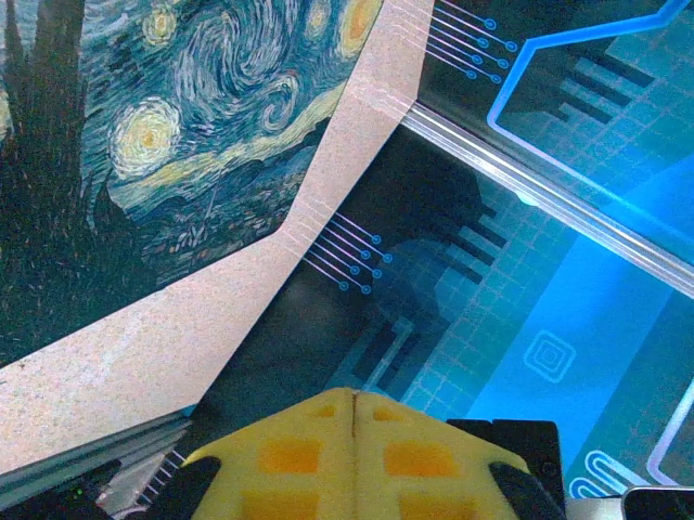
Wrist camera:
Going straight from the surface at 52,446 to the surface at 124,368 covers 8.9 centimeters.
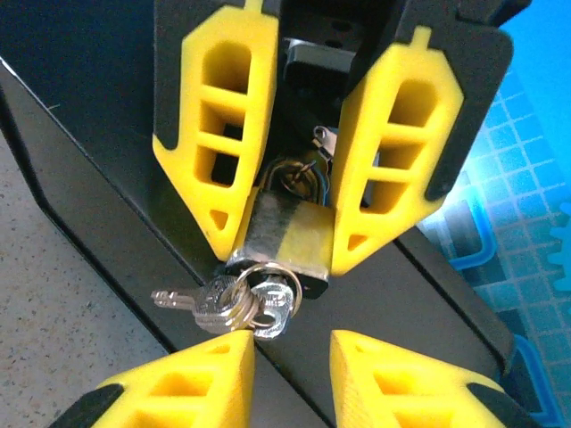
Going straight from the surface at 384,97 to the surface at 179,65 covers 4.5 centimeters.
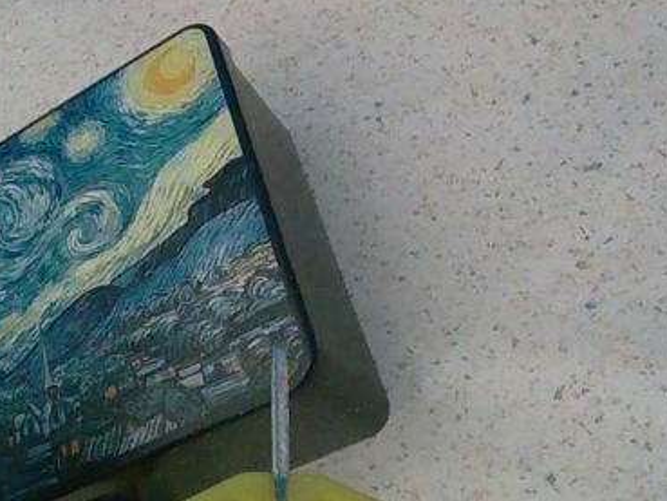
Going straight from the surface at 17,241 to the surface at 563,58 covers 25.8 centimeters.
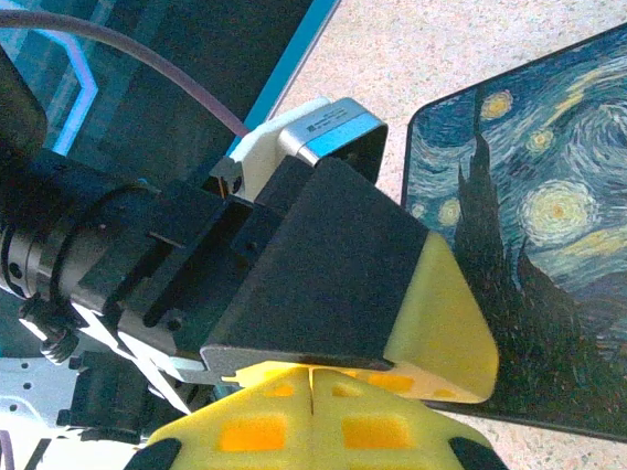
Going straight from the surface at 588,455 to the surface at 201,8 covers 64.2 centimeters.
